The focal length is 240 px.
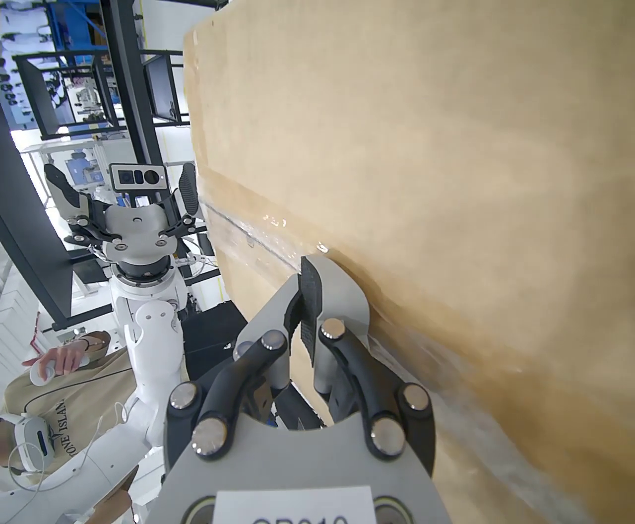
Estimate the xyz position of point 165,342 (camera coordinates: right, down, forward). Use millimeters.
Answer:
(-220, 133, 368)

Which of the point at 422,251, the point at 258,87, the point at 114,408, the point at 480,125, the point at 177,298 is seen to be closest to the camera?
the point at 480,125

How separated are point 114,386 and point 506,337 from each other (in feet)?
3.306

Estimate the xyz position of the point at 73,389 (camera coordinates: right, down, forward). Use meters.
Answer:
(-0.731, 0.414, 0.705)

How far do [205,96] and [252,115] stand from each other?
7.1 cm

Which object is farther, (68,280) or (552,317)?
(68,280)

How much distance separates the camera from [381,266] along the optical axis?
4.03 inches

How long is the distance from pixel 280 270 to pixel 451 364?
0.108 m

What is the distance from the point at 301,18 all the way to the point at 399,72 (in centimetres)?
5.4

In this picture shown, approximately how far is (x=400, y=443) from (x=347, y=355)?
1.00 inches

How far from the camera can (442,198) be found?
2.96 inches

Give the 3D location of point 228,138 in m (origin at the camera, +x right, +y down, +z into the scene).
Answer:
(-0.054, -0.079, 0.161)

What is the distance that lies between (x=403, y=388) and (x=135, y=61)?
0.664 metres

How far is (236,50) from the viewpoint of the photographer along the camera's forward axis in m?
0.127

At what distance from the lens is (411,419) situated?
60 mm

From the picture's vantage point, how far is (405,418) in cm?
6.0

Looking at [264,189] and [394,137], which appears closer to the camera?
[394,137]

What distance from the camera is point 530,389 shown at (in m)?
0.071

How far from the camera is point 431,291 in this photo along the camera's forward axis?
0.289 ft

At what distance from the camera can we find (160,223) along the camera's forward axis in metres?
0.260

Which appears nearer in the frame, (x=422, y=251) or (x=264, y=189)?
(x=422, y=251)

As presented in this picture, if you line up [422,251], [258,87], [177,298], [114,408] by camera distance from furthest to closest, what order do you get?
1. [114,408]
2. [177,298]
3. [258,87]
4. [422,251]

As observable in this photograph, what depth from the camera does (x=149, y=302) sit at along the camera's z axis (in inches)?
13.14
